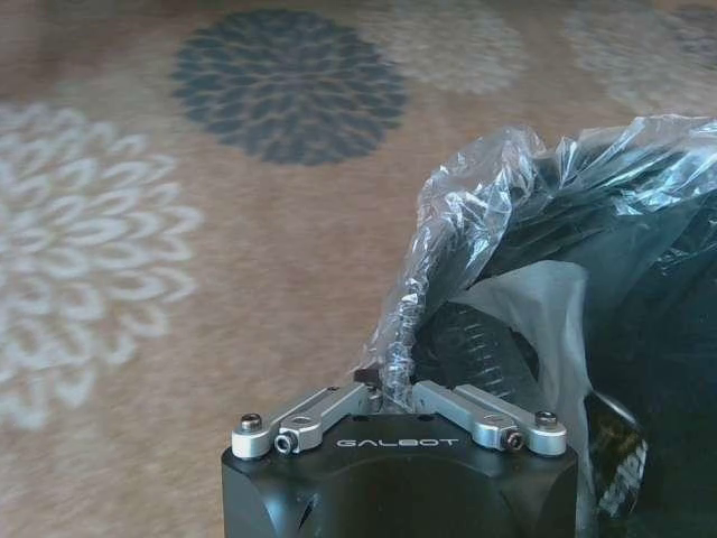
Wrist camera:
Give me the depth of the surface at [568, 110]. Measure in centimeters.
80.7 cm.
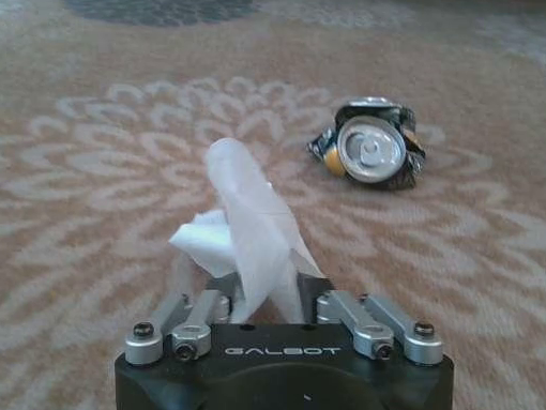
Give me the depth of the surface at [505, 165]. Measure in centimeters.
37.7 cm.
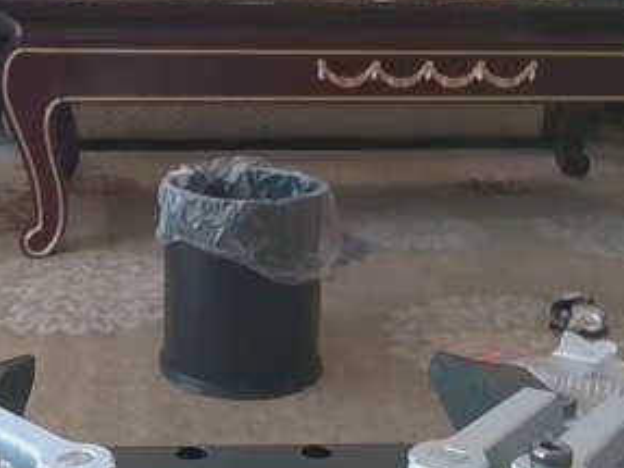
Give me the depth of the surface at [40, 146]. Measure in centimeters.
158.7 cm.
